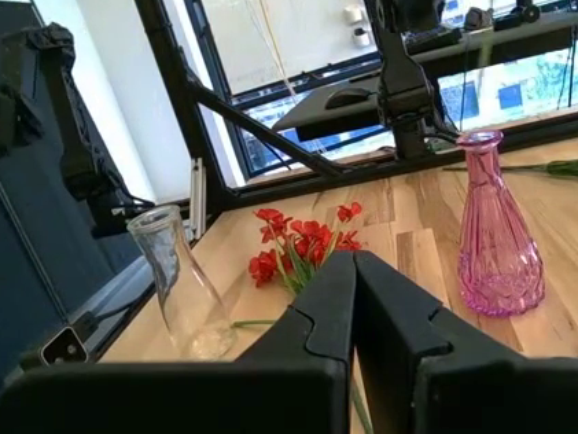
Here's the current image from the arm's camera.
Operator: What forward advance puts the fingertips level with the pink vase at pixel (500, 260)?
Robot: 8.9in
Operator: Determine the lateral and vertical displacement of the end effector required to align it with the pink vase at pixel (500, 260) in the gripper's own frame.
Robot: 5.6in right / 4.9in down
